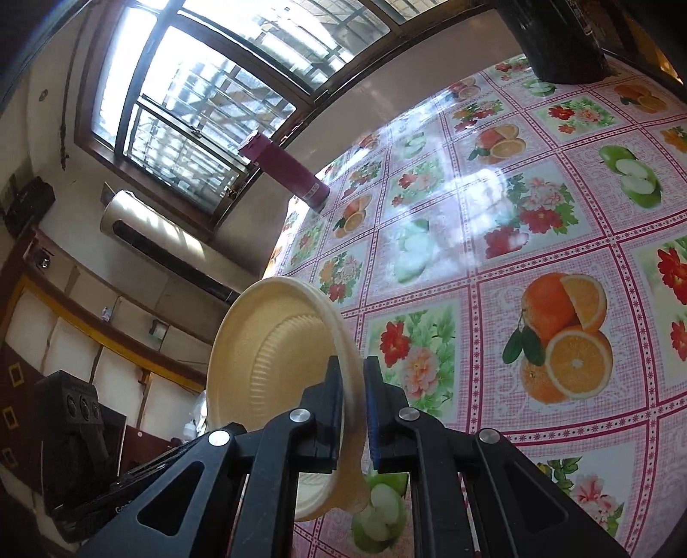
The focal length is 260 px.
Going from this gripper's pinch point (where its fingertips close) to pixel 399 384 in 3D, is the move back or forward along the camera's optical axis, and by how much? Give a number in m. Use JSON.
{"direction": "forward", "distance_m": 0.077}

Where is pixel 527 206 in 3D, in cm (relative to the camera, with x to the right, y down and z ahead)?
(15.7, -7.9, 18.7)

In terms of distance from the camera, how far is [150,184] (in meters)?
1.536

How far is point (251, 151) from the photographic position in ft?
1.501

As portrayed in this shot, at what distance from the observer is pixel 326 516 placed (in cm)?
17.5

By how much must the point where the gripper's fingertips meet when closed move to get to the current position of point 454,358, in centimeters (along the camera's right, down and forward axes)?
(7.6, 1.0, 5.2)

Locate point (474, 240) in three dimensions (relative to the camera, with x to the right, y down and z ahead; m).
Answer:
(0.112, -0.050, 0.218)

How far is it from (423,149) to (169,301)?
6.941 feet

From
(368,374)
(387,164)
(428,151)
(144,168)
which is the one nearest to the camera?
(368,374)

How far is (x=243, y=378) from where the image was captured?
0.623 feet

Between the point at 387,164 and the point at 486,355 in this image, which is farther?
the point at 387,164

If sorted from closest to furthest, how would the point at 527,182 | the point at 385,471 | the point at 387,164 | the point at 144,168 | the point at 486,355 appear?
the point at 385,471, the point at 486,355, the point at 527,182, the point at 387,164, the point at 144,168

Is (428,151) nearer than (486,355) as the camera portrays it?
No

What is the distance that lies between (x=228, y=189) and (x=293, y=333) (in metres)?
1.848

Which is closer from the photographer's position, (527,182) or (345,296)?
(527,182)

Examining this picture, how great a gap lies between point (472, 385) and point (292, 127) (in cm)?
152.2

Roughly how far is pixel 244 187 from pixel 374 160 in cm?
133.3

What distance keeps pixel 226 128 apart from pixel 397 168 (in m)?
1.469

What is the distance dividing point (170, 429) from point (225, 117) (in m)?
2.267

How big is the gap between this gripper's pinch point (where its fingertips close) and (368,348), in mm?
125

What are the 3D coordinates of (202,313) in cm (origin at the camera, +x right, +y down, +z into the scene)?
(-124.8, 14.8, 197.2)

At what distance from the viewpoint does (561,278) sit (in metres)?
0.143

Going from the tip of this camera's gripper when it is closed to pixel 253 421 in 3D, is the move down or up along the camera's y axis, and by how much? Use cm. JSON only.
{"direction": "down", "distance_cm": 6.1}

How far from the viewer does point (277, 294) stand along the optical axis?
17.5 cm

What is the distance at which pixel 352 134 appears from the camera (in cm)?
114.2

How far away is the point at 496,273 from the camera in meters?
0.187

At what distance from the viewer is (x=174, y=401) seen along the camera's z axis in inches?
64.81
